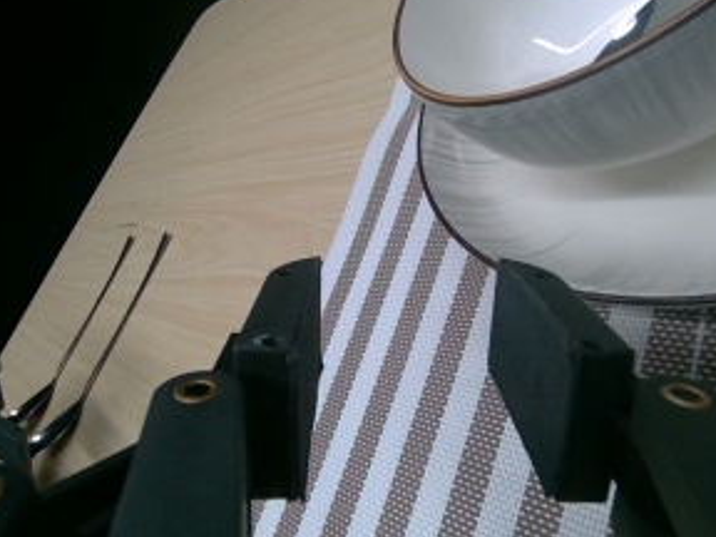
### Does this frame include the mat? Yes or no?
yes

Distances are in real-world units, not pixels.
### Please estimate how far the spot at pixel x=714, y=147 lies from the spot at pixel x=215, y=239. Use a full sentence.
The spot at pixel x=714, y=147 and the spot at pixel x=215, y=239 sit about 28.3cm from each other.

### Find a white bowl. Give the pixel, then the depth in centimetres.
x=597, y=75, 10.2cm

